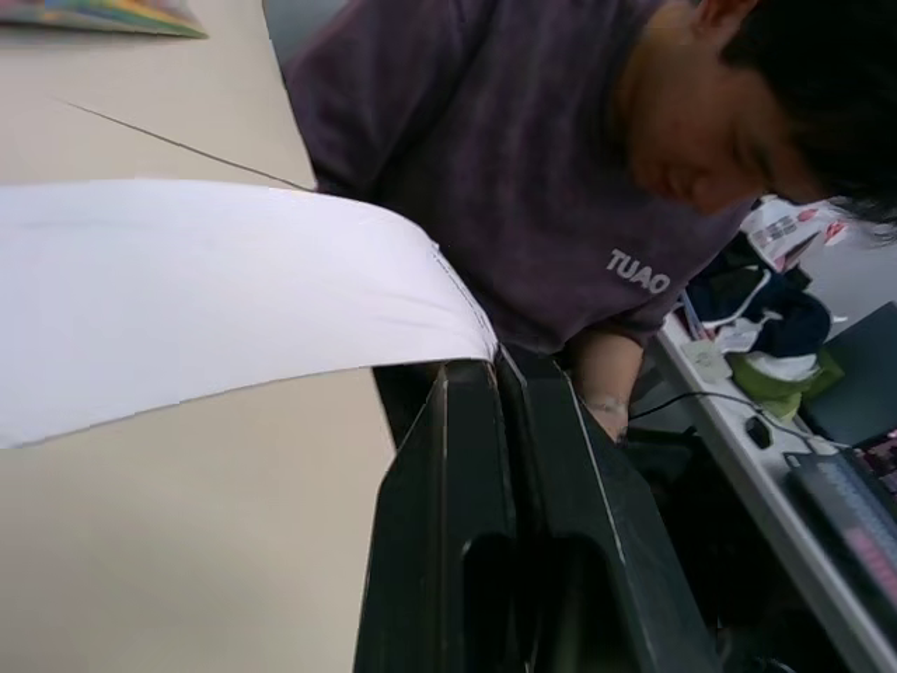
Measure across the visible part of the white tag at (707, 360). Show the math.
Actual span ≈ 9.1 cm
Edge pixels: (694, 342), (722, 380)
Span in the image = √((722 - 694)² + (380 - 342)²) = 47 px
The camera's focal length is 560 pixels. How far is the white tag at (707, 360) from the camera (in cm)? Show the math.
Depth = focal length · actual span / span in the image = 560 · 9.1 / 47 = 108.4 cm
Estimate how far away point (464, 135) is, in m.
0.502
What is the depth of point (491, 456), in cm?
6.5
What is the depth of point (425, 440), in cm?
6.9
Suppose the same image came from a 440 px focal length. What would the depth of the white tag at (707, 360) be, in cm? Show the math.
Depth = focal length · actual span / span in the image = 440 · 9.1 / 47 = 85.2 cm
